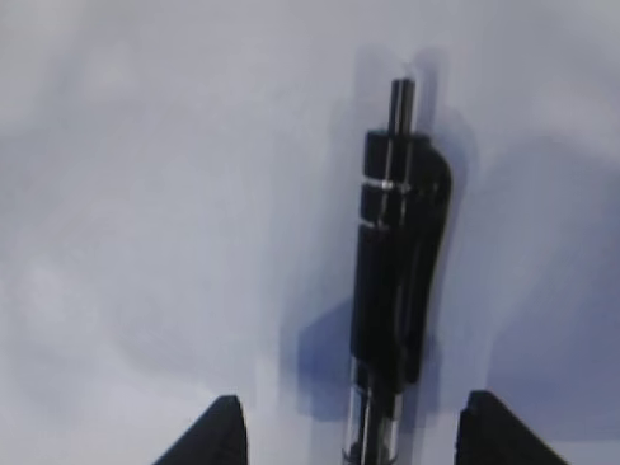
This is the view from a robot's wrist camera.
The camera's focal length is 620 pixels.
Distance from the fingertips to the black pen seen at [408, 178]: 47 mm.
